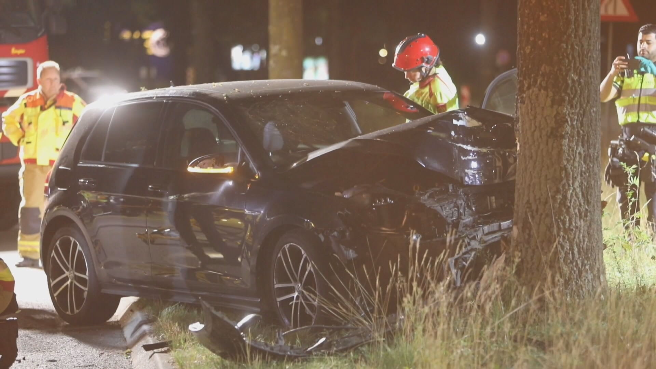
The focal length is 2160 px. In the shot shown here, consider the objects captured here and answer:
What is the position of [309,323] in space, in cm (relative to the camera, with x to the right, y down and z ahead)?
(-11, 81, 1266)

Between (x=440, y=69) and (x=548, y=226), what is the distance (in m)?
5.18

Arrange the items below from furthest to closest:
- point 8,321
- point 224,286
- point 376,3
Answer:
1. point 376,3
2. point 224,286
3. point 8,321

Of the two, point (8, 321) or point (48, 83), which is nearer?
point (8, 321)

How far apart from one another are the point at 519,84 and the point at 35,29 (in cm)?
1606

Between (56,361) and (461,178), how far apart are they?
112 inches

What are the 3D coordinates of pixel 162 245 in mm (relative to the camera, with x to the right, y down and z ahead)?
(-1109, 405, 14414)

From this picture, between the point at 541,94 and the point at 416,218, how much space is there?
997 millimetres

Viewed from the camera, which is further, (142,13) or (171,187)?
(142,13)

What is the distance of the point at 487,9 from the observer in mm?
52094

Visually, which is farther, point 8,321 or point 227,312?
point 227,312

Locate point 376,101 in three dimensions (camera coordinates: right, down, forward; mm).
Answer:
(348, -596, 15516)

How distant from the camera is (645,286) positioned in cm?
1305

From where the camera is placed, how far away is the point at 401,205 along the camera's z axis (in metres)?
12.3

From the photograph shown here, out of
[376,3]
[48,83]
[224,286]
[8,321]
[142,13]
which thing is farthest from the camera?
[376,3]

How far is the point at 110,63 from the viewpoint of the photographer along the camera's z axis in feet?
112

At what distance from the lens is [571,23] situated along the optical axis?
12.0 m

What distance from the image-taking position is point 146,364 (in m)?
12.8

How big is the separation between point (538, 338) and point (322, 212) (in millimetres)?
1812

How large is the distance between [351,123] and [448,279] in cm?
387

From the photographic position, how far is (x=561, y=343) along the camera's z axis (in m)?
9.89

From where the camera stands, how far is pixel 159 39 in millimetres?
58906

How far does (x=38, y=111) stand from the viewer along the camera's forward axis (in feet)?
70.7
